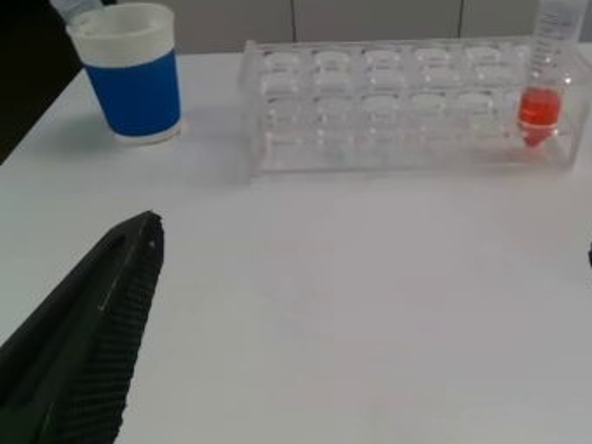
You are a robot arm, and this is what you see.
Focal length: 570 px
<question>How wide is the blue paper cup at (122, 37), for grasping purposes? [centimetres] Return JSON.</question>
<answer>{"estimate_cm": 6.4}</answer>
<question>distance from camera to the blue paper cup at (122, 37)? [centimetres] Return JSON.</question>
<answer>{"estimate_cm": 39.5}</answer>
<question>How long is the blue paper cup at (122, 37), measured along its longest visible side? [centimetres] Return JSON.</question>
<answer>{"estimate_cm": 10.7}</answer>
